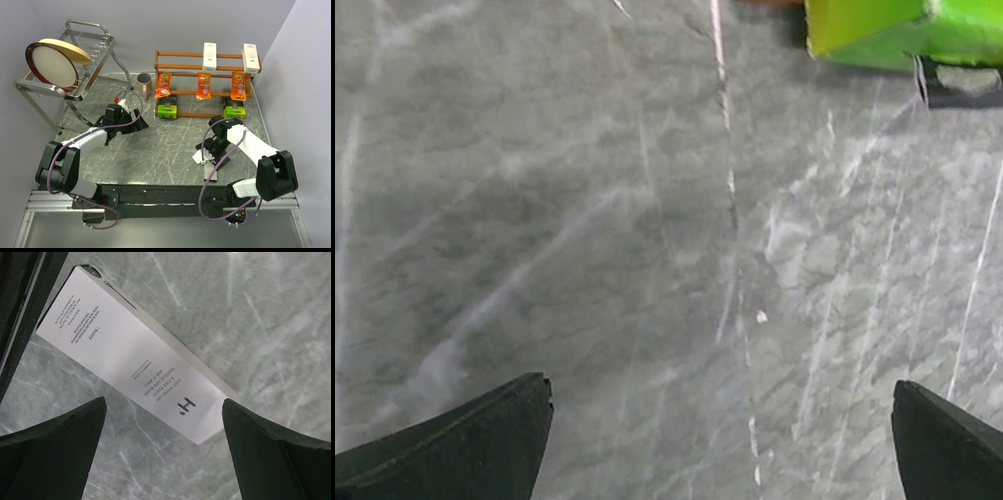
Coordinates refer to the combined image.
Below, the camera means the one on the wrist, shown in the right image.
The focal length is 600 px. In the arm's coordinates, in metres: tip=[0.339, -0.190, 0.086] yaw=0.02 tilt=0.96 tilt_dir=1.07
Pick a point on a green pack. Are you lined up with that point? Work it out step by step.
Green pack: at (951, 3)
Going straight down, the gripper lands at: (604, 351)
Offset right in the image ≈ 0.073 m
Offset up in the image ≈ 0.110 m
Image right, in the arm's axes = (cos(yaw), sin(yaw)) = (cos(0.02), sin(0.02)) = (1.000, 0.020)
Image up, in the arm's axes = (-sin(yaw), cos(yaw)) = (-0.020, 1.000)
Move = offset right * image right + offset up * image up = 0.073 * (1.000, 0.020) + 0.110 * (-0.020, 1.000) = (0.071, 0.111) m
New position = tip + move = (0.339, -0.190) + (0.071, 0.111) = (0.410, -0.079) m
Length of the move = sqrt(0.071^2 + 0.111^2) = 0.132 m
Lined up (within 0.02 m)? 0.132 >= 0.02, so no
